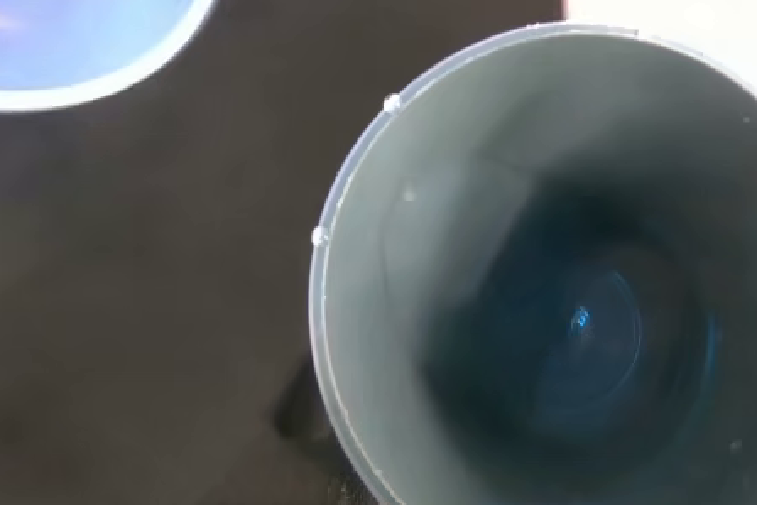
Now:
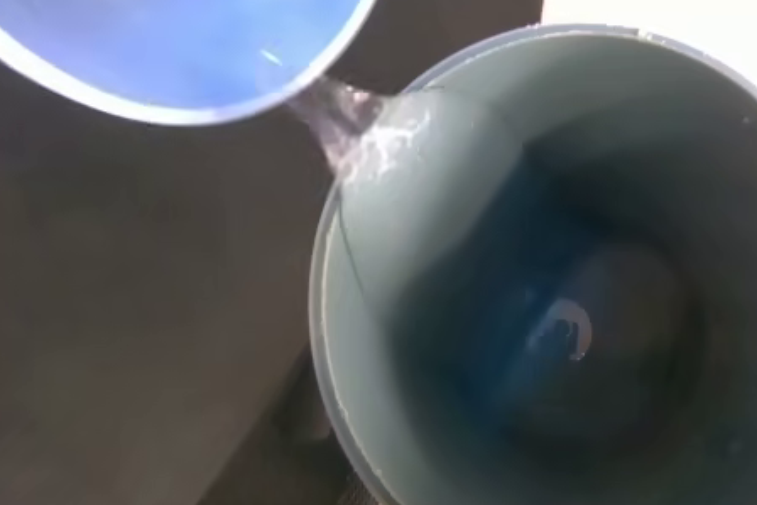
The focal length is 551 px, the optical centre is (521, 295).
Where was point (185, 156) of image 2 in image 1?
[191, 201]
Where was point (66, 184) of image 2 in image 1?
[77, 234]
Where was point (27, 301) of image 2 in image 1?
[57, 345]
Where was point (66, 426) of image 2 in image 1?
[115, 467]
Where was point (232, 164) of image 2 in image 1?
[242, 206]
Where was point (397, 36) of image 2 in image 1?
[400, 69]
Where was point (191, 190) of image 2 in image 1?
[204, 233]
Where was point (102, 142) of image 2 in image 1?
[105, 192]
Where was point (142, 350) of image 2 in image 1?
[181, 392]
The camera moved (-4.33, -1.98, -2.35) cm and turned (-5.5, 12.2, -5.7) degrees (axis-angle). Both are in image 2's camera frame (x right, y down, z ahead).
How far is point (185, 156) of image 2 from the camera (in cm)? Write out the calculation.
Same point in image 1: (191, 201)
Lens distortion: small
With the camera's turn undone = (191, 201) rotated by (5.5, -12.2, 5.7) degrees = (10, 78)
Disparity in x = 10 - 185 = -175 px
Pixels from centre = 10 - 521 = -511 px
Depth = (focal length * move right - pixels from centre * move ahead) / disparity = (551 * (-4.33) - (-511) * (-2.35)) / (-175) = (-2385.83 - 1200.85) / (-175) = -3586.68 / (-175) = 20.5 cm
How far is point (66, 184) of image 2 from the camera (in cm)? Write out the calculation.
Same point in image 1: (77, 234)
Lens distortion: small
With the camera's turn undone = (77, 234) rotated by (5.5, -12.2, 5.7) degrees = (-161, 95)
Disparity in x = -161 - 66 = -227 px
Pixels from centre = -161 - 521 = -682 px
Depth = (focal length * move right - pixels from centre * move ahead) / disparity = (551 * (-4.33) - (-682) * (-2.35)) / (-227) = (-2385.83 - 1602.7) / (-227) = -3988.53 / (-227) = 17.6 cm
